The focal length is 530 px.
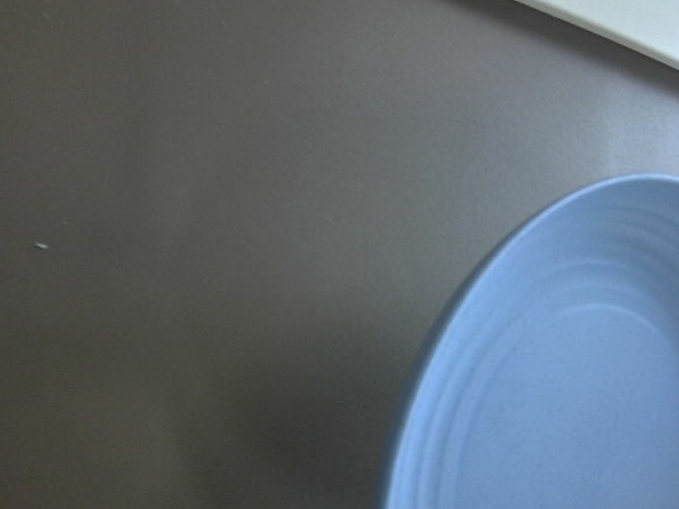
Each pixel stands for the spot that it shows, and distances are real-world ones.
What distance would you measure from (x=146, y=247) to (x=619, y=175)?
26.5cm

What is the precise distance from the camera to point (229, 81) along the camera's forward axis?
224 mm

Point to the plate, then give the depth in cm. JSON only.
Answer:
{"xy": [563, 391], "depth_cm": 19.9}

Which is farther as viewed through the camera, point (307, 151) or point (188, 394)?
point (307, 151)

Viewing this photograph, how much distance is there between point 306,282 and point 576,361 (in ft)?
0.366

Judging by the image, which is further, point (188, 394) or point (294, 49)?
point (294, 49)

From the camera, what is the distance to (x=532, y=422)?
0.193 meters

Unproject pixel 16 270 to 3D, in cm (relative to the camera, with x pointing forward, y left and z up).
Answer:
(19.0, 11.5, -0.6)

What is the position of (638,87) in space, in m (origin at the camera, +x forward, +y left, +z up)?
(0.319, -0.177, 0.099)

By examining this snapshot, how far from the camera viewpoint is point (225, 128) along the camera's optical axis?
0.222 metres

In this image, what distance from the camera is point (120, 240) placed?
20.4cm

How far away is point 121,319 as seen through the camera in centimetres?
20.2

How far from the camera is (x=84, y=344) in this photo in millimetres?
196

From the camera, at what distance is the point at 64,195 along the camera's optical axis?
197mm

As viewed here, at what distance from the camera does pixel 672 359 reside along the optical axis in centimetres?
22.0

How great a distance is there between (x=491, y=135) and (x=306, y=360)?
148mm

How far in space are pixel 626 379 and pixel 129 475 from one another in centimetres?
19.7
